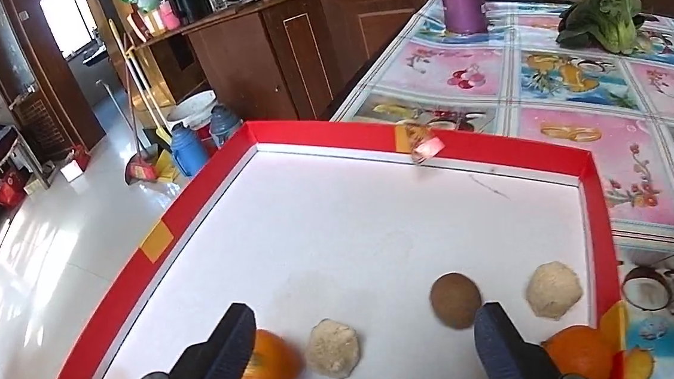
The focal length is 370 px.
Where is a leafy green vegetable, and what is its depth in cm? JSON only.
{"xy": [609, 20], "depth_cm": 32.3}
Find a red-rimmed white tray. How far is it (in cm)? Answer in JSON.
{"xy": [594, 203], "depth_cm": 18.3}
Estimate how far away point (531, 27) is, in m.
0.440
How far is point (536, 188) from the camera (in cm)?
21.9
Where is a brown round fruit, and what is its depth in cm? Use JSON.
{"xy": [454, 300], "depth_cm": 15.4}
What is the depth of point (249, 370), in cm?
13.8
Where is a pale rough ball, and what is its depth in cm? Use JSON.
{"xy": [332, 350], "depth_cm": 14.9}
